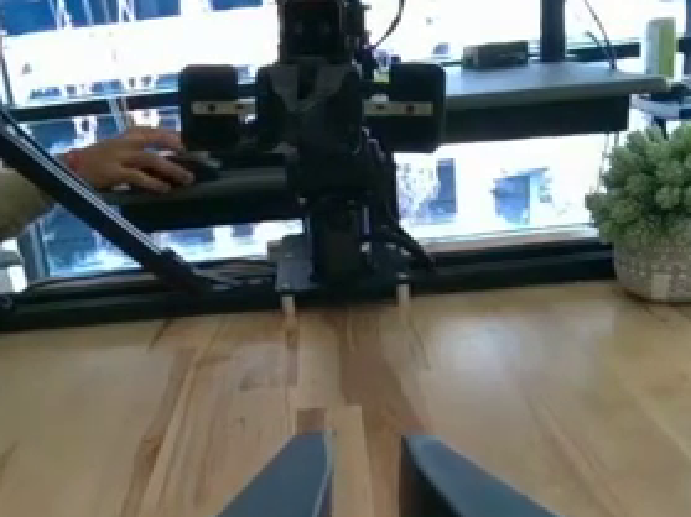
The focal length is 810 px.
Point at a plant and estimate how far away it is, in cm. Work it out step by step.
Location: (687, 179)
Endpoints: (680, 127), (685, 241)
Span in the image = sqrt((685 - 680)^2 + (241 - 127)^2) = 114 px
Actual span ≈ 9.4 cm
Distance from the camera = focal length * actual span / span in the image = 810 * 9.4 / 114 = 66.8 cm
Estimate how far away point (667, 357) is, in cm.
57.5
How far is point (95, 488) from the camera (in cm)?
48.3
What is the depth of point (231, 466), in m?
0.493
